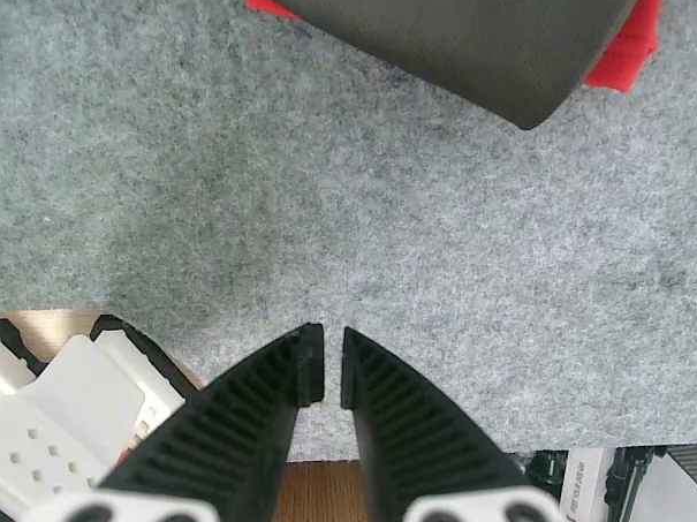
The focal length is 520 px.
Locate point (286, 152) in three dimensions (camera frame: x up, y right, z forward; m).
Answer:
(0.044, -0.025, 0.213)

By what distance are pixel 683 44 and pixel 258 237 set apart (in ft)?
0.62

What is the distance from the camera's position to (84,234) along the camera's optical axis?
22.2cm

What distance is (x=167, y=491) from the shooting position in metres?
0.08

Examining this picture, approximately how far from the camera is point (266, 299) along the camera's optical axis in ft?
0.78

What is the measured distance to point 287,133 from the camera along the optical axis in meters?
0.21

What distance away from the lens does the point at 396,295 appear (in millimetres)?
243

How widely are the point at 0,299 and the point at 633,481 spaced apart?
109.3cm

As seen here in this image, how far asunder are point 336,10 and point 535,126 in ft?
0.22

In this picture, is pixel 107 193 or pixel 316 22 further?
pixel 107 193

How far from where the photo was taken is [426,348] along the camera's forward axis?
0.839ft

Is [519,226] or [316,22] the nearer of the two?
[316,22]

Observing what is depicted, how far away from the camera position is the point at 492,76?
0.14 meters

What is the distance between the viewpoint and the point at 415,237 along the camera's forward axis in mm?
232

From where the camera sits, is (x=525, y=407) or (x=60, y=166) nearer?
(x=60, y=166)

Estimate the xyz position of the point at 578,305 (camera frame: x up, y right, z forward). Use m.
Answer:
(-0.021, 0.109, 0.251)

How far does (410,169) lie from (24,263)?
0.558 feet

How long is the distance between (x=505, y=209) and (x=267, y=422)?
0.16 meters

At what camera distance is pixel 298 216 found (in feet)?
0.74

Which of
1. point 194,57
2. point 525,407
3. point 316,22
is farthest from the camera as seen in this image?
point 525,407

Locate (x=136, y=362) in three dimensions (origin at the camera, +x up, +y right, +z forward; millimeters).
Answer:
(-45, -94, 233)

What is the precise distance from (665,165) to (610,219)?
3.1 cm

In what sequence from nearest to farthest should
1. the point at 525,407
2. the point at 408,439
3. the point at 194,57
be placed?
the point at 408,439
the point at 194,57
the point at 525,407
